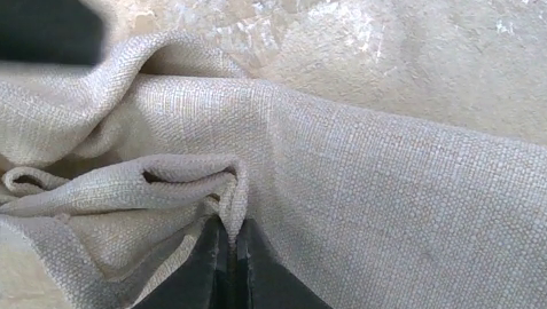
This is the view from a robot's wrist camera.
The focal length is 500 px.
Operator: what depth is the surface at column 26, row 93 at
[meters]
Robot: 0.130 meters.
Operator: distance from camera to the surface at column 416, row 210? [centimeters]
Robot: 13.9 centimeters.
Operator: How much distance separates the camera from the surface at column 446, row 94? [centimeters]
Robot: 13.8 centimeters.
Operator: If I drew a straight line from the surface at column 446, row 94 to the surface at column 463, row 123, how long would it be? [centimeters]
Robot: 0.9 centimeters.
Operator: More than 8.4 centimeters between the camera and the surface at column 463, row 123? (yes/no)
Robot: Yes.
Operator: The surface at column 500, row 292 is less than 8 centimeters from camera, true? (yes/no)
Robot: No.
